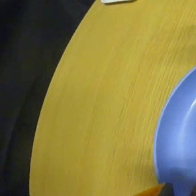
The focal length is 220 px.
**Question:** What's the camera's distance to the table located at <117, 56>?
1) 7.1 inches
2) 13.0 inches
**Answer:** 2) 13.0 inches

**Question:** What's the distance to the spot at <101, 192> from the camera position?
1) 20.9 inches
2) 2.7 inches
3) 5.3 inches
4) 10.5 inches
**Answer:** 4) 10.5 inches

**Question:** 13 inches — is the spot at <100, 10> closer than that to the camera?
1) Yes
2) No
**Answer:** 2) No

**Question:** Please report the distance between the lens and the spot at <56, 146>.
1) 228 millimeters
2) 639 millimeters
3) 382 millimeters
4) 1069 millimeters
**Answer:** 3) 382 millimeters

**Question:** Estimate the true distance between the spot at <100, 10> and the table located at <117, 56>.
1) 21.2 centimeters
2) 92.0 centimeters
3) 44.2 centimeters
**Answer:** 1) 21.2 centimeters

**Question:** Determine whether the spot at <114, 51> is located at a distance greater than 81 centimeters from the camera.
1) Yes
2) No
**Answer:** 2) No

